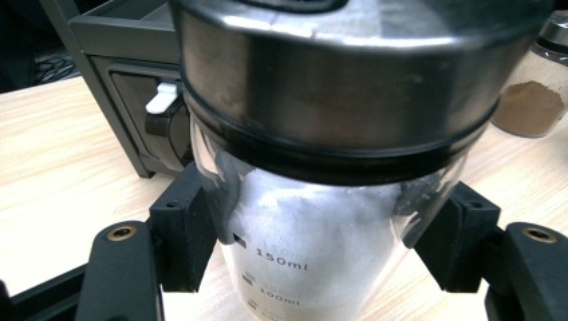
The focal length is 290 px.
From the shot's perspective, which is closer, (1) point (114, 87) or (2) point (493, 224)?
(2) point (493, 224)

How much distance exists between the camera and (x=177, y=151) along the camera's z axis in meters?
0.180

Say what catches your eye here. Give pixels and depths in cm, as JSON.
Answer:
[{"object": "brown jar", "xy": [529, 100], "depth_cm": 26.8}, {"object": "white latch", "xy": [161, 100], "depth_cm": 16.0}]

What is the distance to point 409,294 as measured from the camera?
179 mm

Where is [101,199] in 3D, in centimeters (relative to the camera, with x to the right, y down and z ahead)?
(-14.9, 3.3, 23.6)

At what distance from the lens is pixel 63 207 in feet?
0.756

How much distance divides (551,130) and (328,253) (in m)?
0.352

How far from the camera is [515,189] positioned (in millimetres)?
243

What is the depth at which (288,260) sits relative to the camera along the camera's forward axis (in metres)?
0.066

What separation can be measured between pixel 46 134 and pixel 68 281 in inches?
12.27

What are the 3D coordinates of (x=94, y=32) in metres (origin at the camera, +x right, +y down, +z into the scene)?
(-0.102, -0.069, 0.156)

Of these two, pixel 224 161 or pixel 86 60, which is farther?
pixel 86 60

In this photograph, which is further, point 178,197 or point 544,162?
point 544,162

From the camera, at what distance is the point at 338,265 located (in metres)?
0.066

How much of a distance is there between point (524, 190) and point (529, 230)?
0.228m

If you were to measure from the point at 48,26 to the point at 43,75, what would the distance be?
286 mm

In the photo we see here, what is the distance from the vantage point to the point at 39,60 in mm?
1755

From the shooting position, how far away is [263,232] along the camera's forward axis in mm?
64
